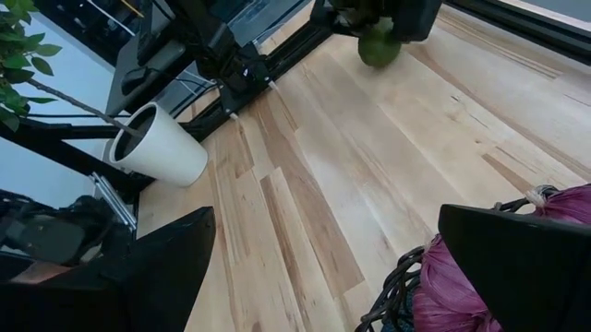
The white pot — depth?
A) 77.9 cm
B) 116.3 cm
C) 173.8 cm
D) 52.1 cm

D) 52.1 cm

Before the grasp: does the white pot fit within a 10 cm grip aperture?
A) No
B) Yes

A) No

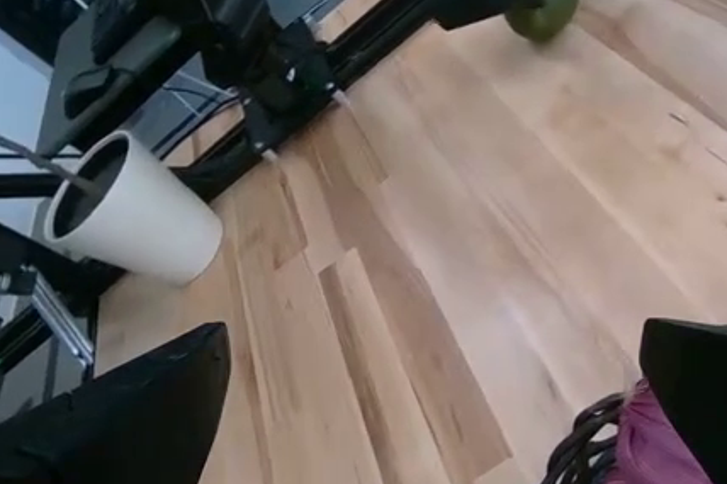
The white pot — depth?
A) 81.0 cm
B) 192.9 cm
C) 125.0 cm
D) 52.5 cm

D) 52.5 cm

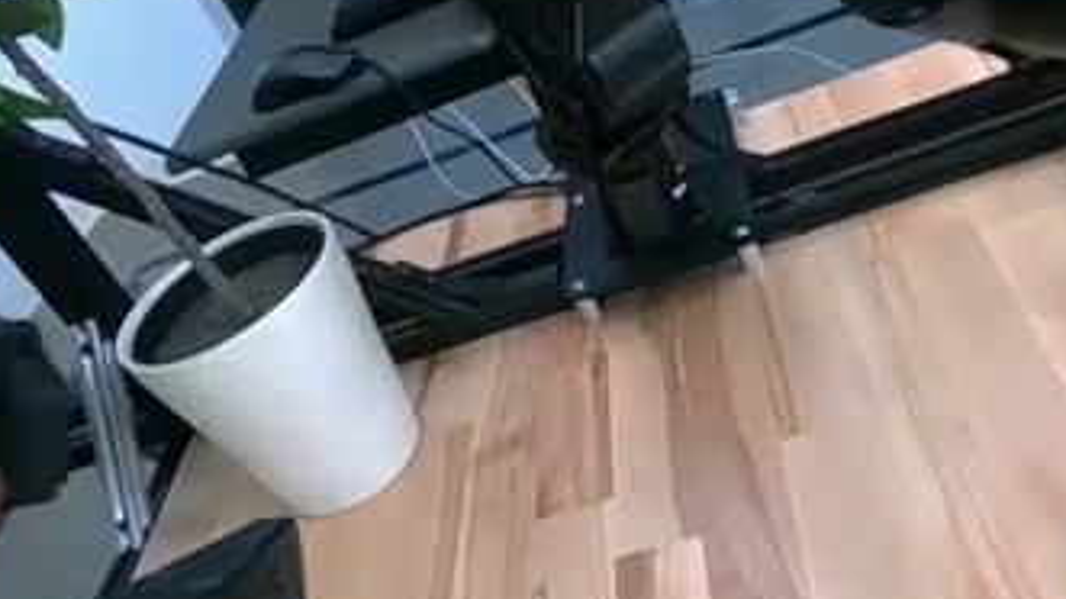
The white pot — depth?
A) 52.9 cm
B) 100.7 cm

A) 52.9 cm

